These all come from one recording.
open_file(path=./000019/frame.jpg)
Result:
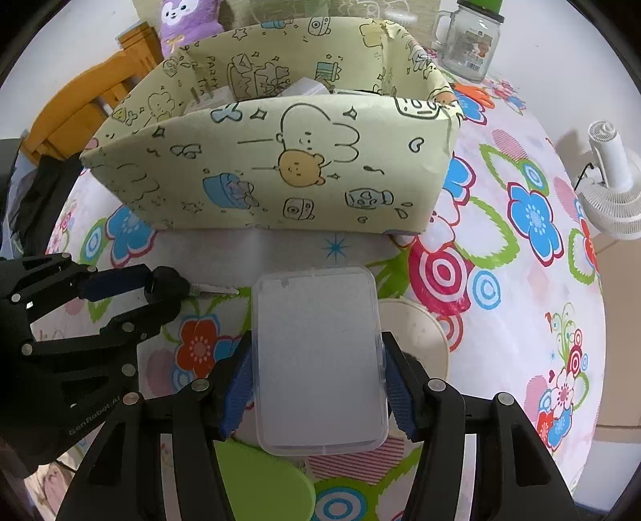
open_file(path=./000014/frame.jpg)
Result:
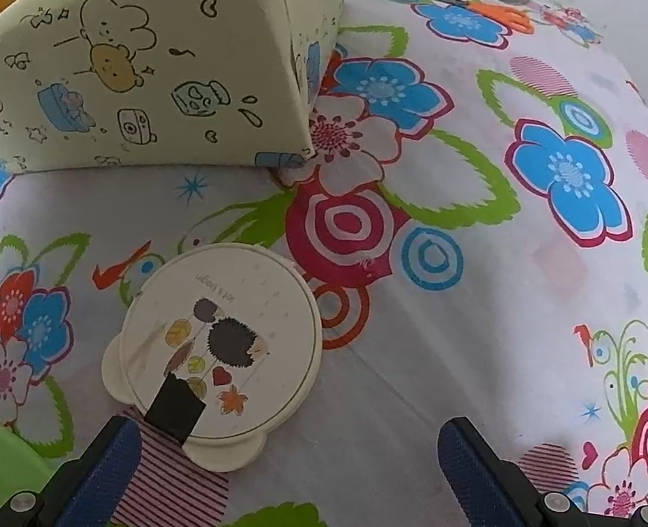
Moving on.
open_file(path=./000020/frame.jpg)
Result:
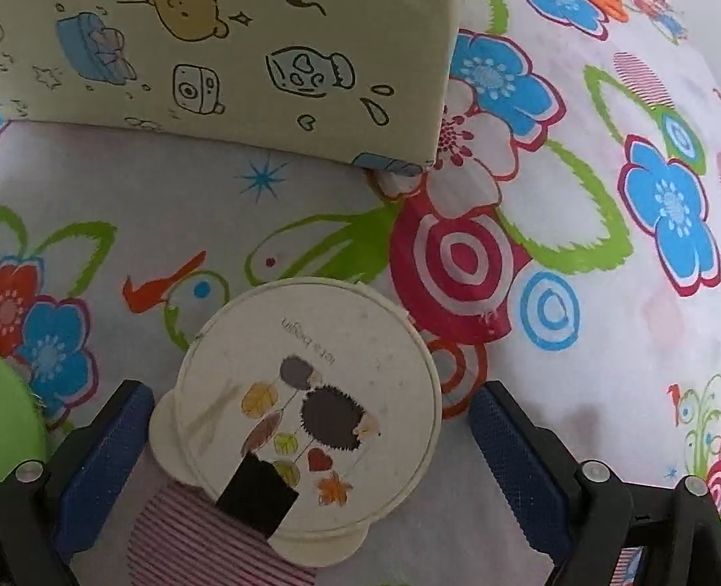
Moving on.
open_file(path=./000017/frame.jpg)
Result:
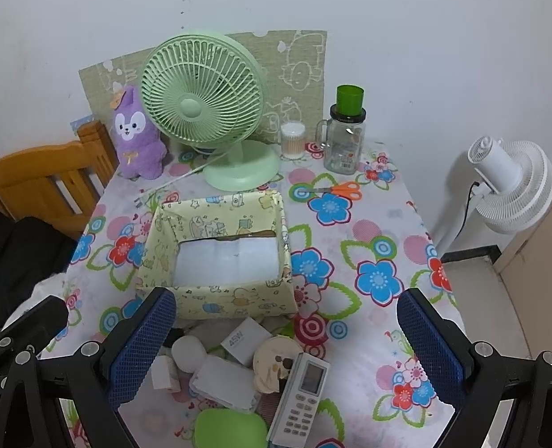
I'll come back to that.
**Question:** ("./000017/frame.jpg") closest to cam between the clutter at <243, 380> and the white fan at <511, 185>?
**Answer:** the clutter

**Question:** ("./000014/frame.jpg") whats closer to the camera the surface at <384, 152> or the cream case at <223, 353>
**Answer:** the cream case at <223, 353>

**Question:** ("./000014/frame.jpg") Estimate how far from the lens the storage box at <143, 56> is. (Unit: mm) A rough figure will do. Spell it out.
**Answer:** one hundred eleven millimetres

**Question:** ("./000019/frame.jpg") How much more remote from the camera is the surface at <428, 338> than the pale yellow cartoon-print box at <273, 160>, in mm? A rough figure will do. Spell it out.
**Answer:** thirty-five millimetres

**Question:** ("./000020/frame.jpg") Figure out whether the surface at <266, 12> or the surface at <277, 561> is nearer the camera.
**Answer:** the surface at <266, 12>

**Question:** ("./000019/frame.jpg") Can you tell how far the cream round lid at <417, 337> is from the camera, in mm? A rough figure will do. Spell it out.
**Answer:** one hundred twenty-eight millimetres

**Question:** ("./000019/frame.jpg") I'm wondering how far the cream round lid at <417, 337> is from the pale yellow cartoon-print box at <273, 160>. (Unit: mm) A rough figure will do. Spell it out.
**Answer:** one hundred sixteen millimetres

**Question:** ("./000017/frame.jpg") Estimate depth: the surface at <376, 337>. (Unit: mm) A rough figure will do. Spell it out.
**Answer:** three hundred forty-one millimetres

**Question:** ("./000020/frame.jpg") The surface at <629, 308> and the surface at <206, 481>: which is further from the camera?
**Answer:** the surface at <629, 308>

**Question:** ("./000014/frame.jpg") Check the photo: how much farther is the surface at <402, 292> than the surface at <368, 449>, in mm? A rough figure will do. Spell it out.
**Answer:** twenty-seven millimetres

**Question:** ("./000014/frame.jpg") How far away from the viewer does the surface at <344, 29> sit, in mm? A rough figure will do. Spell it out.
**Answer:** two hundred forty millimetres

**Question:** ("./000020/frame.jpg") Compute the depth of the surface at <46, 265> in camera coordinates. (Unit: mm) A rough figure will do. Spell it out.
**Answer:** one hundred fifteen millimetres

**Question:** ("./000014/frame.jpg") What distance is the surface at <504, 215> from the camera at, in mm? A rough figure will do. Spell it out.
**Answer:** one hundred fifty-six millimetres

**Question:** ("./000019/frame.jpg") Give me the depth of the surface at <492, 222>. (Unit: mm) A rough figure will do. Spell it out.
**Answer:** one hundred fifty-seven millimetres

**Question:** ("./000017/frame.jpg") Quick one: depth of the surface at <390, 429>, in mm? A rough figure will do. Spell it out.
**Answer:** two hundred fifty-one millimetres

